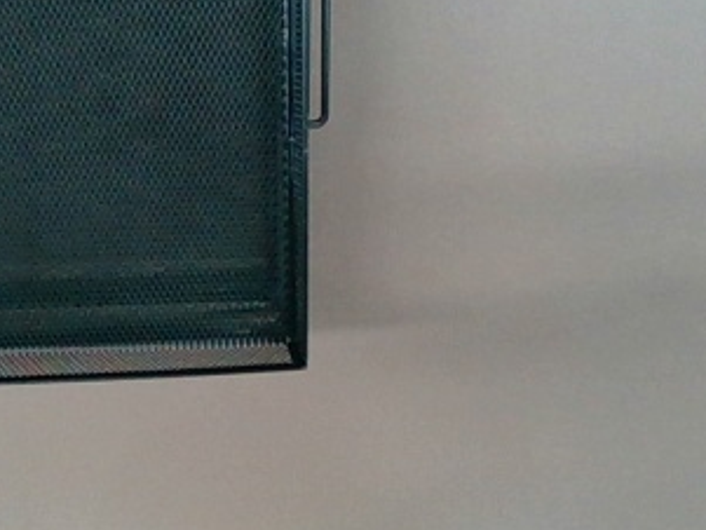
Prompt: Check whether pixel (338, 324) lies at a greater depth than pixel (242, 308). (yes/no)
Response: yes

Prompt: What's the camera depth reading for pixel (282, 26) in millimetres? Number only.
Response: 394

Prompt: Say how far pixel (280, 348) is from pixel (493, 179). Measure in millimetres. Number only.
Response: 204

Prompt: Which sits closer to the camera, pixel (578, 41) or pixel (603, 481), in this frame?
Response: pixel (578, 41)

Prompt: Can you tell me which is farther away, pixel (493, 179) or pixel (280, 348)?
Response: pixel (493, 179)

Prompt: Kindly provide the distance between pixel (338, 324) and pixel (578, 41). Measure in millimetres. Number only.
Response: 217

